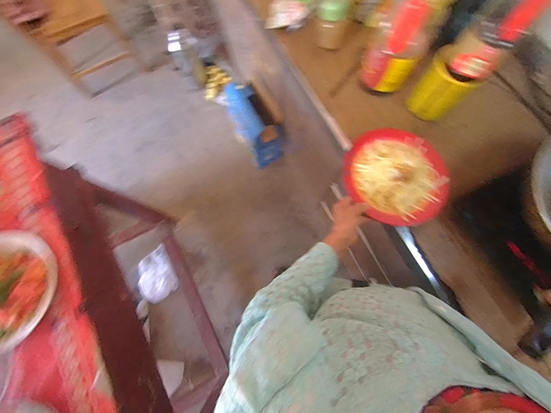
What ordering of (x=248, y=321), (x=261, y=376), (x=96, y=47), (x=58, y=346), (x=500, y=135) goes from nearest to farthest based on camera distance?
(x=261, y=376) < (x=248, y=321) < (x=58, y=346) < (x=500, y=135) < (x=96, y=47)

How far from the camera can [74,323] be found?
0.448 metres

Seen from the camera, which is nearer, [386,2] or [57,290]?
[57,290]

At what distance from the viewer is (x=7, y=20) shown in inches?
45.41

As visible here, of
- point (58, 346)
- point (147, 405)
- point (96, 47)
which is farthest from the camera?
point (96, 47)

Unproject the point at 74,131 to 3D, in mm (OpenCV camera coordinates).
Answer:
(-1188, -444, 1426)

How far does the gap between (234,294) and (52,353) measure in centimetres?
89.2

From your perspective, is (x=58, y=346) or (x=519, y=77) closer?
(x=58, y=346)

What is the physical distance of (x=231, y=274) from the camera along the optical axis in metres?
1.320

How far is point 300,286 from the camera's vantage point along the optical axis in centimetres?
40.6

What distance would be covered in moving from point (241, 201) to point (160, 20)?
1196mm

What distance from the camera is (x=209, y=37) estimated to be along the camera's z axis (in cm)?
151.1

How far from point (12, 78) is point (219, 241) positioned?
1608 millimetres

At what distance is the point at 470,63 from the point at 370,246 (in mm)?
562

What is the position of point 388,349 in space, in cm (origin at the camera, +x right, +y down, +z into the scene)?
(10.2, 12.9, 21.7)

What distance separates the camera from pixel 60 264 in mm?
461

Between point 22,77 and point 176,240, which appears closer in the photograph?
point 176,240

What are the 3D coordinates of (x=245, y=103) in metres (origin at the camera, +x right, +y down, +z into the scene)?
(-0.152, -0.519, 1.212)

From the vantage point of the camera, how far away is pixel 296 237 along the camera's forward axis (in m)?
1.379

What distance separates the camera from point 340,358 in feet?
0.738

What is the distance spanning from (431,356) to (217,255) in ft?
4.006

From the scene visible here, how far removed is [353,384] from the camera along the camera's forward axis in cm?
19.2

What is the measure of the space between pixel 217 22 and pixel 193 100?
475 mm
